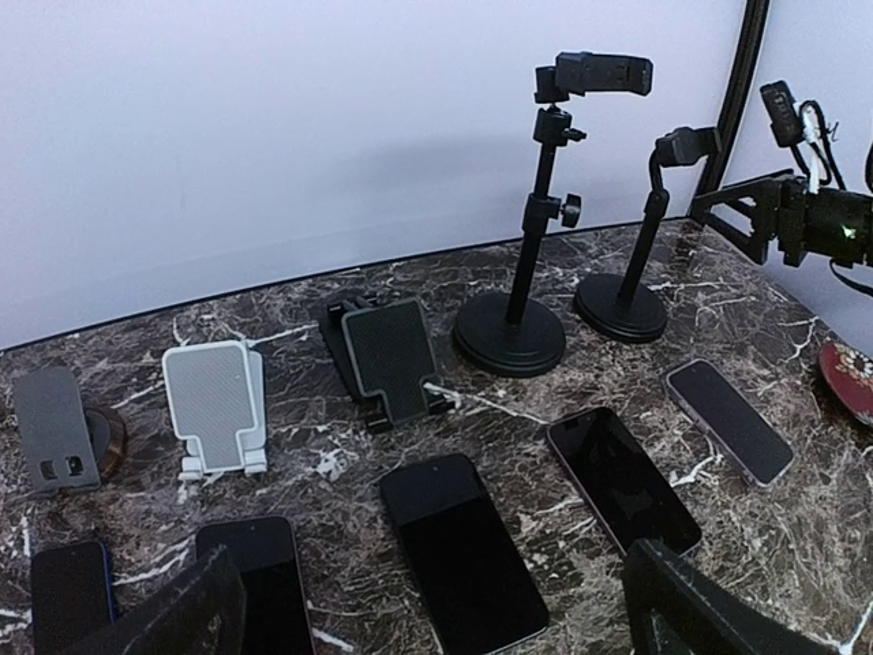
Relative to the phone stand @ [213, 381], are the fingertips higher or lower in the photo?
lower
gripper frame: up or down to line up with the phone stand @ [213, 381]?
down
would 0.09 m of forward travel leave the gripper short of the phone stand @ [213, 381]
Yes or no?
yes
